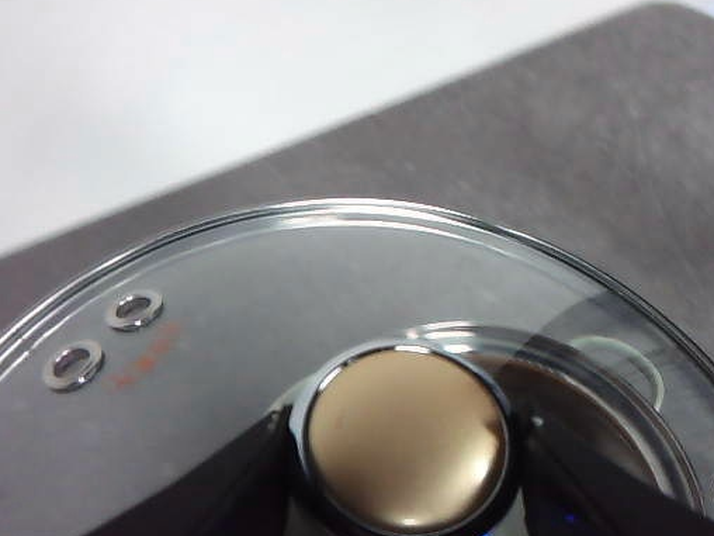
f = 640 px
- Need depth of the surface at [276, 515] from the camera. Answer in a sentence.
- The surface at [276, 515] is at a depth of 0.110 m.
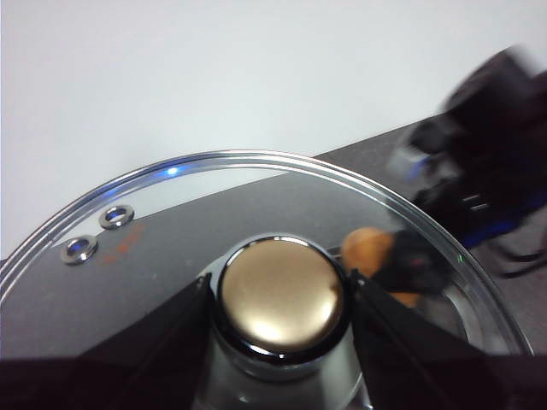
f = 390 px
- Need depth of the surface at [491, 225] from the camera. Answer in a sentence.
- The surface at [491, 225] is at a depth of 0.302 m.
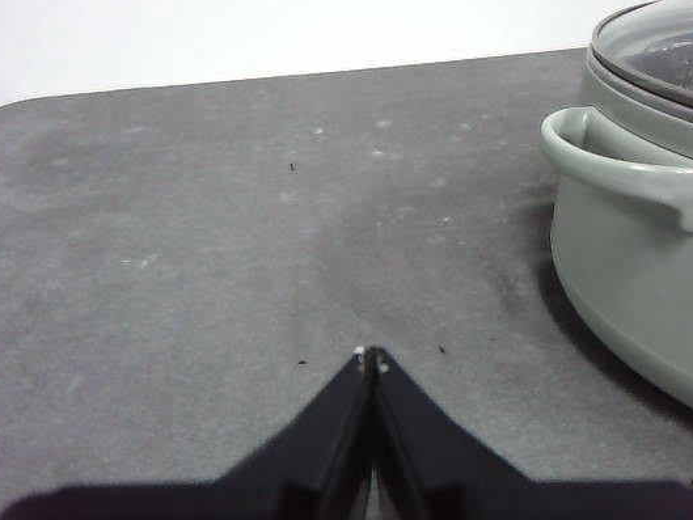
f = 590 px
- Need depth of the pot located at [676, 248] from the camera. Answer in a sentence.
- The pot located at [676, 248] is at a depth of 0.222 m.
